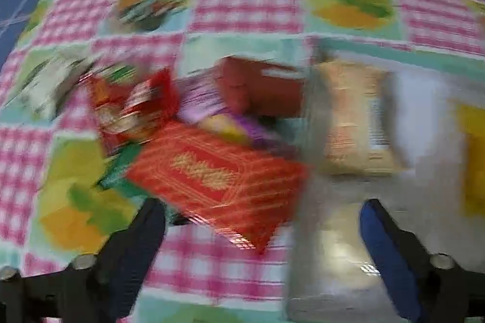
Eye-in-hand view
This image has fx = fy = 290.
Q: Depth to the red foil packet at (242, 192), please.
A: 16.6 centimetres
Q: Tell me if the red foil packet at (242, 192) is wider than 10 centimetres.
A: no
